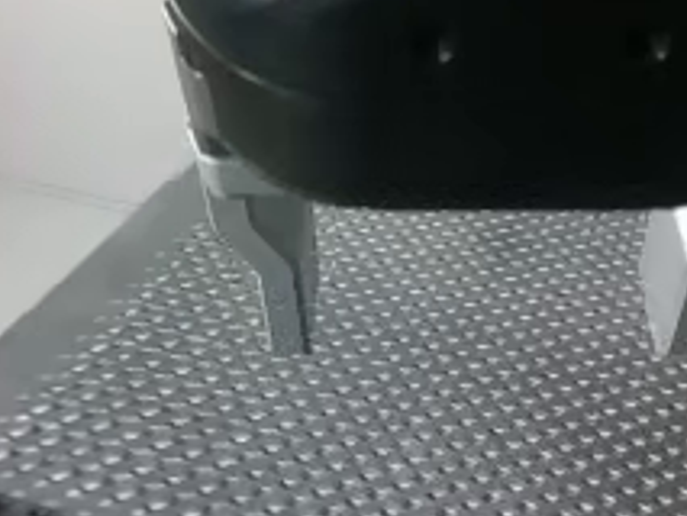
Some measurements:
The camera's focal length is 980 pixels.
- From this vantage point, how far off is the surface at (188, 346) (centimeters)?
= 63.9
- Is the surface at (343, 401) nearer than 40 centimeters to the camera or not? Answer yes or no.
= no
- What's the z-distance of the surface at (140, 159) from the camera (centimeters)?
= 204.9
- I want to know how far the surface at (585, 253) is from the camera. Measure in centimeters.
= 72.7
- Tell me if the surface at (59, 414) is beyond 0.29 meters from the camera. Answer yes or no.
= yes
